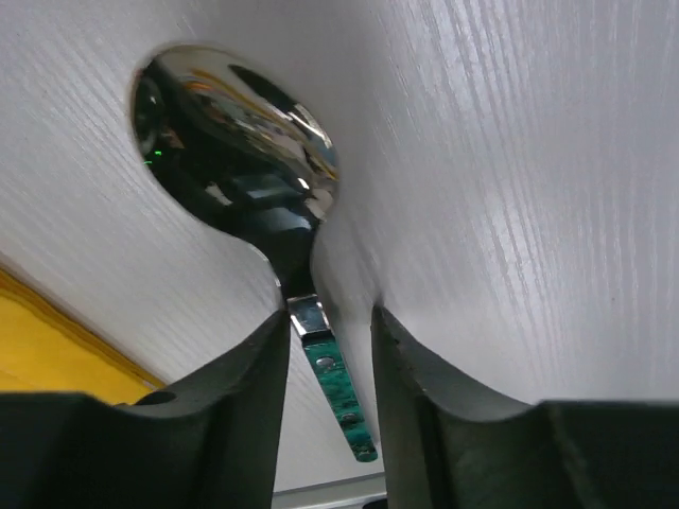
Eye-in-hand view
- the spot at (227, 52) camera depth: 88 millimeters
- distance from camera to the spot at (52, 306): 138 millimeters
- lens-to-spot at (190, 116) distance: 91 millimeters
- depth reading for the spot at (654, 42): 90 millimeters
- the spot at (343, 348) / the spot at (225, 158) distance: 90 millimeters
- distance the spot at (52, 306) to the spot at (654, 42): 184 millimeters
- the spot at (138, 50) range from camera: 87 millimeters
- distance to the spot at (343, 348) minus distance to the spot at (225, 158): 64 millimeters
